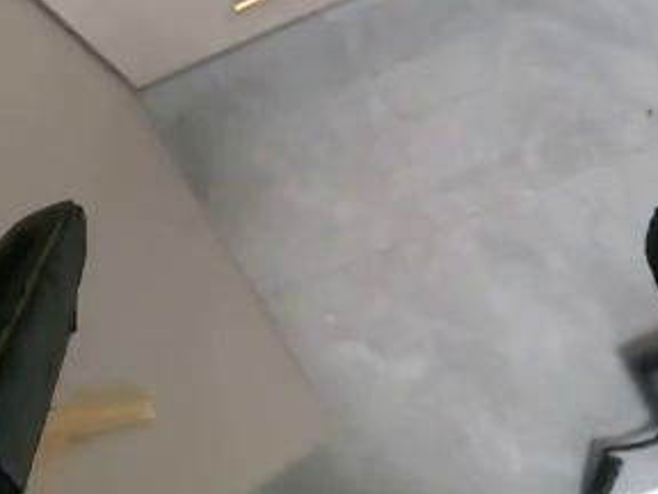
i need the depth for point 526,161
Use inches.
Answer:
29.6
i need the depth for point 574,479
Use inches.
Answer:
27.6
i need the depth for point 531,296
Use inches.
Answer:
28.8
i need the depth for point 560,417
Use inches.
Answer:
28.0
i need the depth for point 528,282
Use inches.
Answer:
28.9
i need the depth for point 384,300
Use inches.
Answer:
29.5
